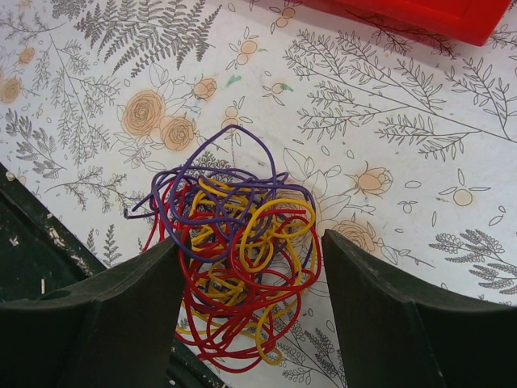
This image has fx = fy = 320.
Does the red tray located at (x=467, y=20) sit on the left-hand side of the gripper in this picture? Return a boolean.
false
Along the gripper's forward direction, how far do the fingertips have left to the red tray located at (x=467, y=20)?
3.3 in
